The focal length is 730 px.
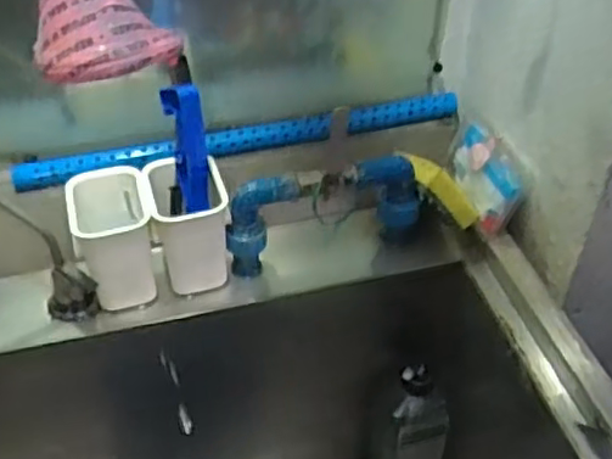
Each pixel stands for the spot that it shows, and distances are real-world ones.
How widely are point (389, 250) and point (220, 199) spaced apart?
0.207 m

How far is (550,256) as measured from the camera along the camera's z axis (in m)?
0.726

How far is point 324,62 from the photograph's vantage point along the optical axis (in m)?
0.772

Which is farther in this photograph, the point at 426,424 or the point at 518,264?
the point at 426,424

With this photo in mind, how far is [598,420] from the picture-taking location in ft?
2.030

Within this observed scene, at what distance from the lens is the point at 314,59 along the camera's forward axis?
756mm

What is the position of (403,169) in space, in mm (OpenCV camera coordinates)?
(95, -59, 715)

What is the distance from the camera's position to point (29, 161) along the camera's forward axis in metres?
0.744

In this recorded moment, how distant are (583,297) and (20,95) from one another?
1.915ft

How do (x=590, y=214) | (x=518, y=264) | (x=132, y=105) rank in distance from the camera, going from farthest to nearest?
(x=132, y=105)
(x=518, y=264)
(x=590, y=214)

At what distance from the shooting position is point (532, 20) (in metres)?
0.660

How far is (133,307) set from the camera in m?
0.724

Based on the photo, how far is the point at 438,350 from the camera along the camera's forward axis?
0.807m

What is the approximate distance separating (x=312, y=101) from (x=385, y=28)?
4.35 inches

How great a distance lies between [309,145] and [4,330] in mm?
363

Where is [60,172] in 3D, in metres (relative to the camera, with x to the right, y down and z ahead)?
(-0.250, -0.058, 0.734)

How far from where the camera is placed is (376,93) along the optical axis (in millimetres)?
800

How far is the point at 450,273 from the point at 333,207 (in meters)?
0.154

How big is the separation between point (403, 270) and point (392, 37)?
0.253m

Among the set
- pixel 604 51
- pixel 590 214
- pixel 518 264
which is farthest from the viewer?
pixel 518 264

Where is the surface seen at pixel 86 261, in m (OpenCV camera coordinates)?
(-0.201, 0.029, 0.664)

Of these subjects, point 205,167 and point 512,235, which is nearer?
point 205,167

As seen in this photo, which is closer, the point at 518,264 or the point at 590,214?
the point at 590,214
